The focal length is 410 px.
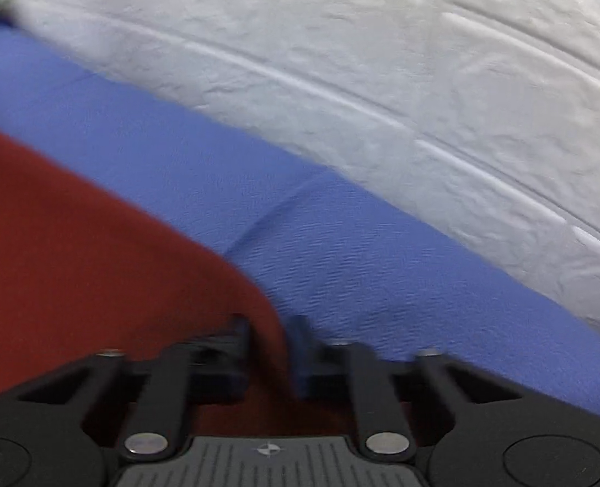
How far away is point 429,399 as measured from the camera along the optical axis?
3.00 inches

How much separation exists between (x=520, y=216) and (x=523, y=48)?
90mm

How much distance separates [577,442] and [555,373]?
0.365ft

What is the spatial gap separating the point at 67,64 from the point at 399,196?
0.345 meters

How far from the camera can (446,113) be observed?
0.650 ft

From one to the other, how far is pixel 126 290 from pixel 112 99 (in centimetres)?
19.5

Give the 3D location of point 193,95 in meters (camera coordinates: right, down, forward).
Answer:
(-0.086, -0.122, 0.315)

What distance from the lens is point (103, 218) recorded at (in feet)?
0.594

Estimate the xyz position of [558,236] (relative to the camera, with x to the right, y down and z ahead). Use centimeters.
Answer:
(13.9, -0.3, 19.0)

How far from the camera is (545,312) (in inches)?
6.37

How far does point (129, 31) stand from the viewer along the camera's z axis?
0.314m

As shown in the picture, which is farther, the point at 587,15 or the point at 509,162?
the point at 509,162

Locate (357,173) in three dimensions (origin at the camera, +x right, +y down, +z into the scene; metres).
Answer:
(0.037, -0.045, 0.261)

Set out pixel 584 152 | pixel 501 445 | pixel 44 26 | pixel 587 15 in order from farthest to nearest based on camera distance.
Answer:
pixel 44 26, pixel 584 152, pixel 587 15, pixel 501 445

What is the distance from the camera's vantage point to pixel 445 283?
17.3 cm

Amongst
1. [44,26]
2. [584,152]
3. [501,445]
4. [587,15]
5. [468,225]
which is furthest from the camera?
[44,26]

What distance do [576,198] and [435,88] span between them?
0.092 metres

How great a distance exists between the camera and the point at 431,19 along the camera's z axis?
0.168 metres

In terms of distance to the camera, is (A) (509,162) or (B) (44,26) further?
(B) (44,26)

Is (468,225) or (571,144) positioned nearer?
(571,144)

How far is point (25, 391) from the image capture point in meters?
0.065

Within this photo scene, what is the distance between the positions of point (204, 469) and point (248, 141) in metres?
0.214

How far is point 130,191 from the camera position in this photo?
214 mm
